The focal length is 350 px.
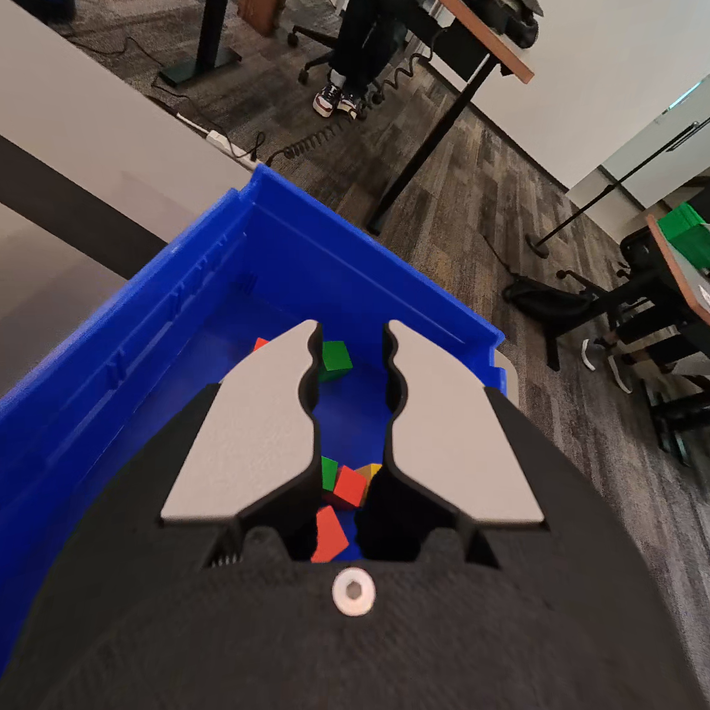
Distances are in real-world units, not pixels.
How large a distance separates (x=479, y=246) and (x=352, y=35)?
133.4cm

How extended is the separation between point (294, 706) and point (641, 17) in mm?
4584

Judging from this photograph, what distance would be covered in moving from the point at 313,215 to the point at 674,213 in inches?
92.58

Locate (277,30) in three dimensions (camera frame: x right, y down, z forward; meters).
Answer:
(-0.484, -2.055, 2.166)

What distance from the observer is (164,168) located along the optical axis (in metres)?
0.31

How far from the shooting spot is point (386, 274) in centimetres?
25.1

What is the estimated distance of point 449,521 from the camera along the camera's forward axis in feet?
0.21

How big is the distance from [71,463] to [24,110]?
0.939 ft

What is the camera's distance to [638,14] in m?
2.79

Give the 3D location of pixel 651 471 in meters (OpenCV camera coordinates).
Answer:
(1.723, 0.671, 2.047)

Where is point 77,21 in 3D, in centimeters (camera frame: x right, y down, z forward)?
(-107.7, -130.2, 133.4)

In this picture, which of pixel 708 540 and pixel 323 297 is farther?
pixel 708 540

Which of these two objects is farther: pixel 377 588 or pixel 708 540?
pixel 708 540

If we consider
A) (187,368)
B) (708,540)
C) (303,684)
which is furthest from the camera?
(708,540)

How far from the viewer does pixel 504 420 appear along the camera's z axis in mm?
84

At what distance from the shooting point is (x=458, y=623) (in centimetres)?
4.7

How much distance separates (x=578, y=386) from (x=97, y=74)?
93.77 inches

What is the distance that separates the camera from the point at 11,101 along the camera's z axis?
0.26 meters

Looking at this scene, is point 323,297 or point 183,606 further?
point 323,297

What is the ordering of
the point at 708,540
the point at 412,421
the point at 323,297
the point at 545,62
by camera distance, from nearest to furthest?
the point at 412,421 → the point at 323,297 → the point at 708,540 → the point at 545,62

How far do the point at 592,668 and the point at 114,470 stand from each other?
0.725ft

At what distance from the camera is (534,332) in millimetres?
2099

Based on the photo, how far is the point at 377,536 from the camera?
0.23m
